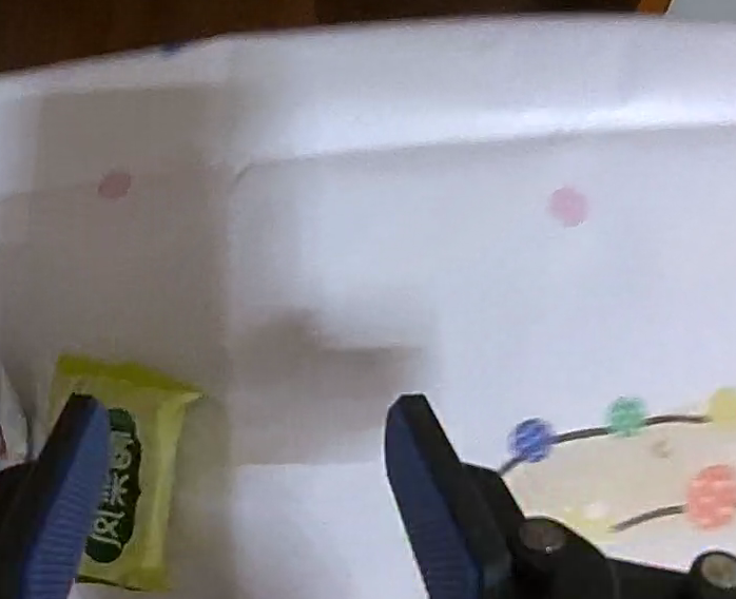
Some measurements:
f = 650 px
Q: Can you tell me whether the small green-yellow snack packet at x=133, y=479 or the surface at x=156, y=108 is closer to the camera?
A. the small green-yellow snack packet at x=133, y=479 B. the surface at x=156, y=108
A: A
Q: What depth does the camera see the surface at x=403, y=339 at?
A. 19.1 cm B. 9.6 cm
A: A
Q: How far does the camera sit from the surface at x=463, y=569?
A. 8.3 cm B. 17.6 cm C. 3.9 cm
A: A
